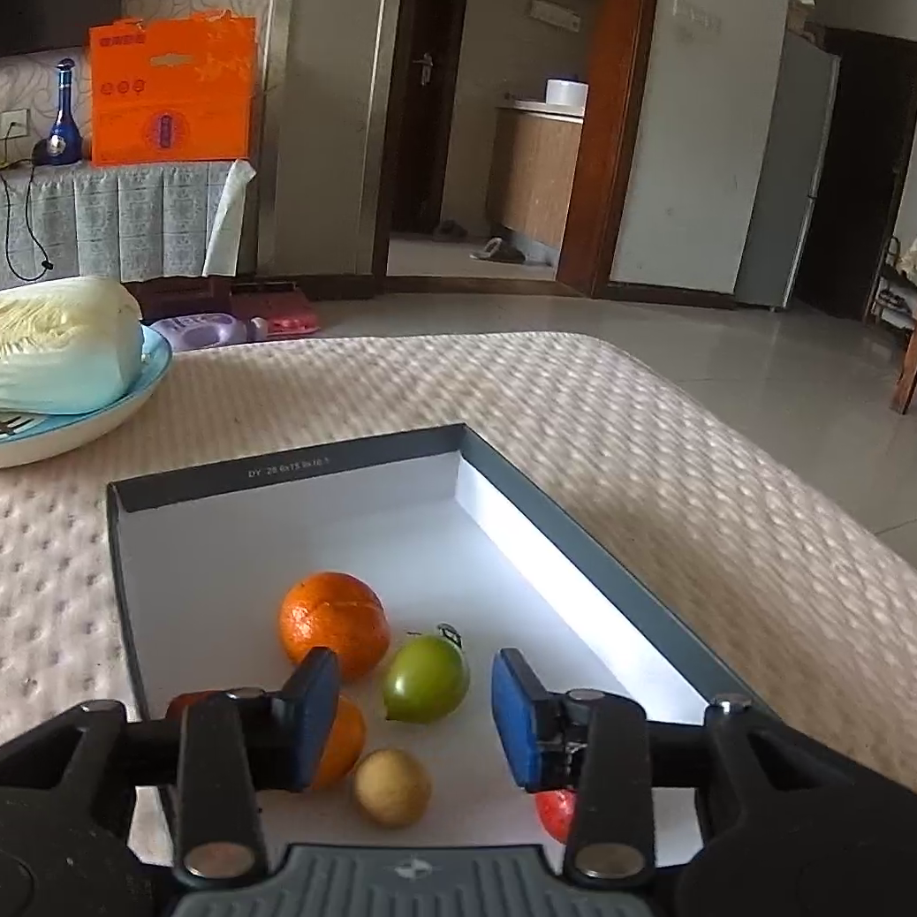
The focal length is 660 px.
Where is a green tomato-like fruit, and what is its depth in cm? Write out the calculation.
Position in the image: (425, 679)
Opposite edges: (381, 690), (468, 664)
Span in pixels = sqrt((468 - 381)^2 + (690 - 664)^2) = 91 px
Physical span ≈ 3.0 cm
Depth = focal length * physical span / span in pixels = 660 * 3.0 / 91 = 21.8 cm
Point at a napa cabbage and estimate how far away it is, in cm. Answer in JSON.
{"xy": [11, 363], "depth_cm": 32.3}
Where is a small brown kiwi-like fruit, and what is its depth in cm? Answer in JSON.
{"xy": [391, 787], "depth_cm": 17.9}
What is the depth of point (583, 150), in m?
2.364
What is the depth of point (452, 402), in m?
0.444
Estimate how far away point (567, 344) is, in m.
0.577
